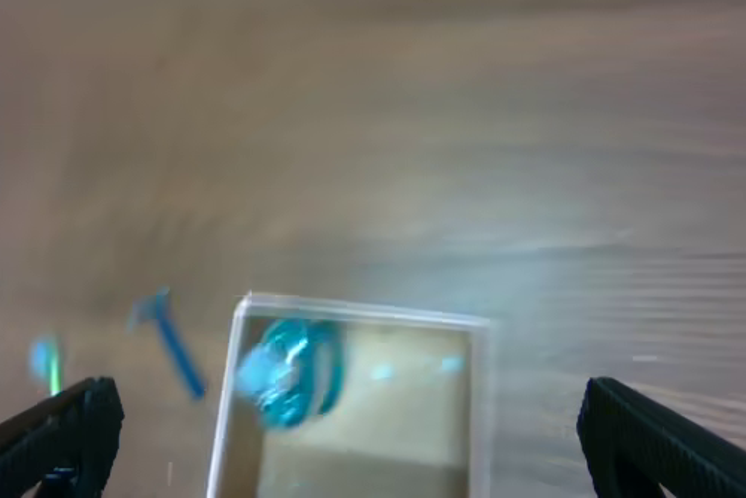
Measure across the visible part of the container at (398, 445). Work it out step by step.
True size ~ 24.7 cm
Edges: (221, 395), (486, 395)
Apparent size = 486 - 221 = 265 px
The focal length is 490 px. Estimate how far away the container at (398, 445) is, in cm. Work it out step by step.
Distance from the camera = focal length * true size / apparent size = 490 * 24.7 / 265 = 45.7 cm
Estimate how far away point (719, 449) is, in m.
0.064
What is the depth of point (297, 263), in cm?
48.7
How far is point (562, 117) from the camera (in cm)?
47.4
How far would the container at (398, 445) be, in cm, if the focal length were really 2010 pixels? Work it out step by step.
Distance from the camera = focal length * true size / apparent size = 2010 * 24.7 / 265 = 187.3 cm
